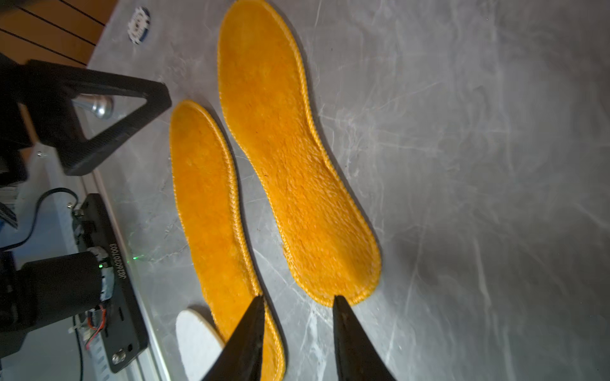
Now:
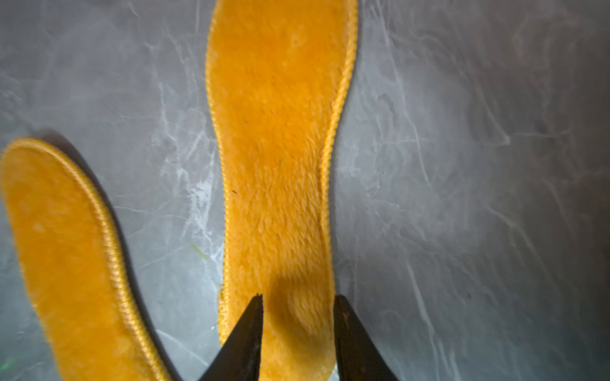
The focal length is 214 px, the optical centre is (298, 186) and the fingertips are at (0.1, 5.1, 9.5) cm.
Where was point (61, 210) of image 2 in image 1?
[203, 153]
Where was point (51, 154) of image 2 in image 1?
[202, 113]
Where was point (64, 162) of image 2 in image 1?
[209, 119]
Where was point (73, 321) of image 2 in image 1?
[203, 228]
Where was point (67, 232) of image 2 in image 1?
[205, 168]
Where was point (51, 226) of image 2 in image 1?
[196, 163]
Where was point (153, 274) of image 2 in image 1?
[256, 209]
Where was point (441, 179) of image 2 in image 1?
[528, 170]
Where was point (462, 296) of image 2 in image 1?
[527, 280]
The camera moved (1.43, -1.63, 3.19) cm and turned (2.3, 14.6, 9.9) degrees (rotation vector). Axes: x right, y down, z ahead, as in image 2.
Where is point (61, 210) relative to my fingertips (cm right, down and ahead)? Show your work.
Match in image 1: (203, 153)
Lens distortion: small
With the camera's turn undone = (203, 153) rotated by (-2.3, -14.6, -9.9) degrees = (124, 182)
Parallax in x = 124 − 61 = 63 px
Pixels from centre = 124 − 298 = -174 px
Depth = (focal length × move right − pixels from centre × move ahead) ÷ parallax = (214 × 1.43 − (-174) × 3.19) ÷ 63 = (306.02 − (-555.06)) ÷ 63 = 861.08 ÷ 63 = 13.7 cm
Right of the camera = (x − centre x) × depth ÷ focal length = (61 − 298) × 13.7 ÷ 214 = -15.2 cm
Down from the camera = (y − centre y) × depth ÷ focal length = (210 − 186) × 13.7 ÷ 214 = 1.5 cm
From the fingertips = (right, down, depth) − fingertips = (-15.2, 1.5, 13.7) − (0.1, 5.1, 9.5) = (-15.3, -3.6, 4.2) cm
Is that point where the fingertips would close? no
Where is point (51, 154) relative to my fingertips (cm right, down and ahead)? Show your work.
Match in image 1: (202, 113)
Lens distortion: small
With the camera's turn undone = (202, 113) rotated by (-2.3, -14.6, -9.9) degrees = (115, 136)
Parallax in x = 115 − 51 = 64 px
Pixels from centre = 115 − 298 = -183 px
Depth = (focal length × move right − pixels from centre × move ahead) ÷ parallax = (214 × 1.43 − (-183) × 3.19) ÷ 64 = (306.02 − (-583.77)) ÷ 64 = 889.79 ÷ 64 = 13.9 cm
Right of the camera ≈ -16.1 cm
Down from the camera ≈ -1.9 cm
From the fingertips = (right, down, depth) − fingertips = (-16.1, -1.9, 13.9) − (0.1, 5.1, 9.5) = (-16.2, -7.0, 4.4) cm
Is that point where the fingertips would close? no
